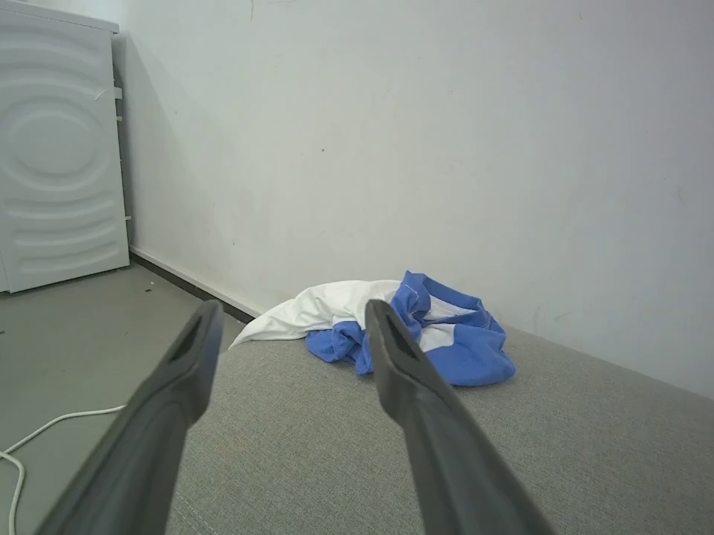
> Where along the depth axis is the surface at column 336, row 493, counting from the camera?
~0.288 m
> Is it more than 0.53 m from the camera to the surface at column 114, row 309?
Yes
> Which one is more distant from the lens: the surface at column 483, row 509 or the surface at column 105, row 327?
The surface at column 105, row 327
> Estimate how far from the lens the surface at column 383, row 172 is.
~0.773 m
